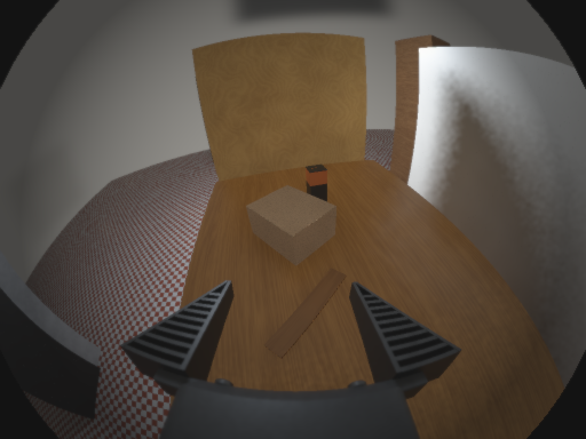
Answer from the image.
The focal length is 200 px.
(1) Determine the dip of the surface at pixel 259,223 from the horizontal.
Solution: around 90 degrees
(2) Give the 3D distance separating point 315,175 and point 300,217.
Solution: around 9.9 cm
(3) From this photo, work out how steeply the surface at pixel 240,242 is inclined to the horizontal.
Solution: around 0 degrees
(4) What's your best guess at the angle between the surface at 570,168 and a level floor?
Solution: around 90 degrees
